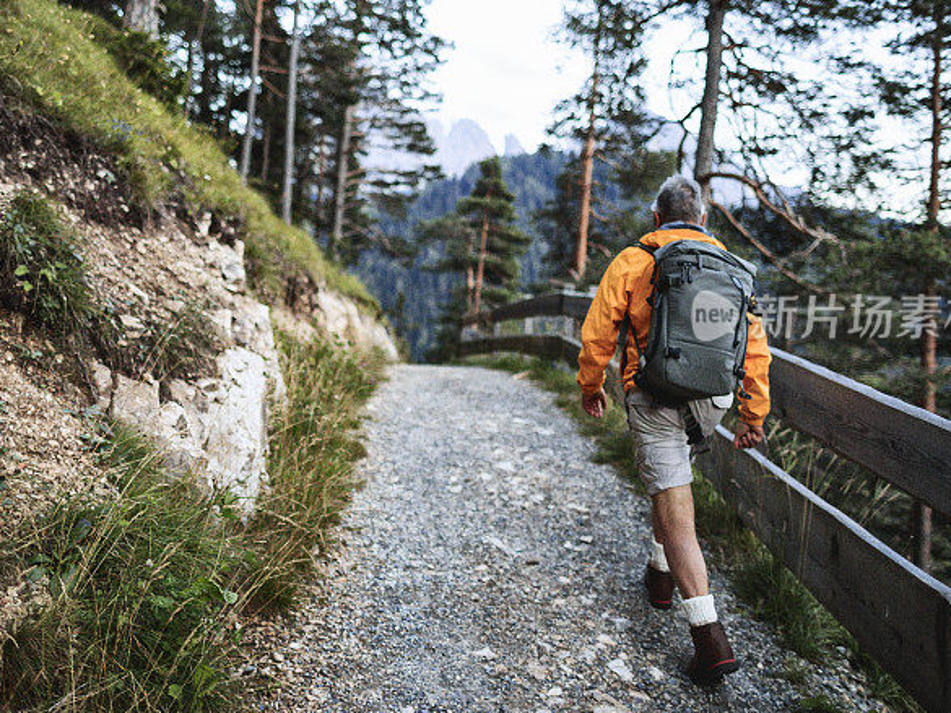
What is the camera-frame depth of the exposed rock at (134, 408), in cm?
311.7
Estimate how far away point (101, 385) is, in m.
3.066
